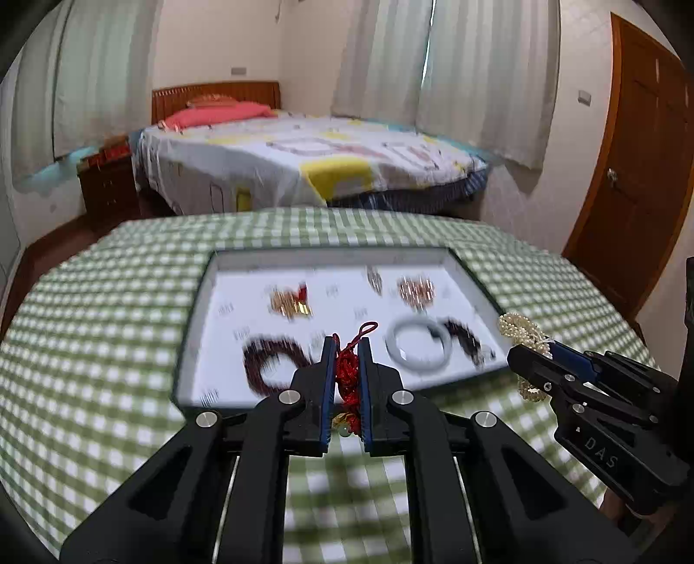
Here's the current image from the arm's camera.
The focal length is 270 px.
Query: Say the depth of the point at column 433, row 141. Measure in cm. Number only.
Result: 142.2
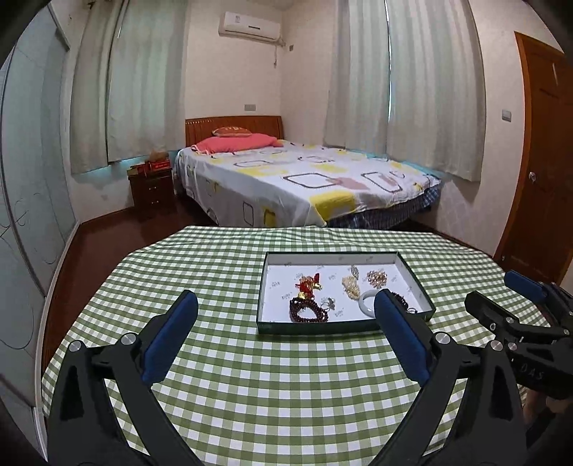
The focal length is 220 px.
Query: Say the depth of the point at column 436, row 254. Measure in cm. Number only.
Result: 55.4
